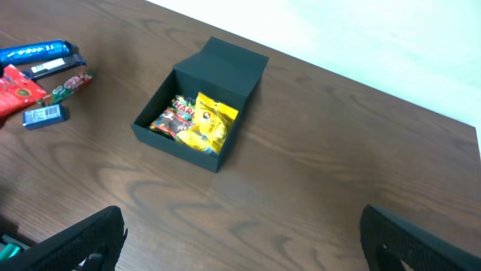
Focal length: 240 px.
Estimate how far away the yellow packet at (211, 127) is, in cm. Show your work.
Actual size ≈ 8.7 cm
Edges: (193, 118), (226, 135)
Apparent size = √((226 - 193)² + (135 - 118)²) = 37 px
Depth = focal length × actual size / apparent size = 240 × 8.7 / 37 = 56.4 cm
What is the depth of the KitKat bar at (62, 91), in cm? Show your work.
Actual size ≈ 14.4 cm
Edges: (42, 105), (92, 72)
Apparent size = √((92 - 42)² + (105 - 72)²) = 60 px
Depth = focal length × actual size / apparent size = 240 × 14.4 / 60 = 57.6 cm
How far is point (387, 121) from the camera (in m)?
0.708
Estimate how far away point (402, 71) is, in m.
0.707
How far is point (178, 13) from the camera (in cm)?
82.1
